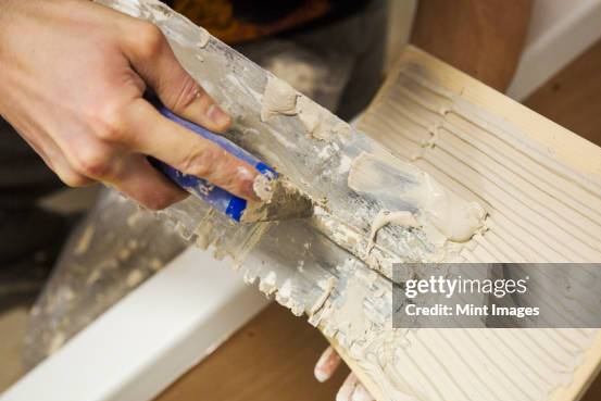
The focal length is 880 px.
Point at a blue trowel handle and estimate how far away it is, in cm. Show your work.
Pixel: (204, 185)
Endpoints: (158, 108), (246, 203)
Size in the image = sqrt((246 - 158)^2 + (203 - 108)^2) = 129 px
Physical size ≈ 8.0 cm
Depth = focal length * physical size / size in the image = 880 * 8.0 / 129 = 54.6 cm
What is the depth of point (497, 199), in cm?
61.0
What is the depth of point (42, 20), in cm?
54.1
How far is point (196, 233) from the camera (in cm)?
66.9
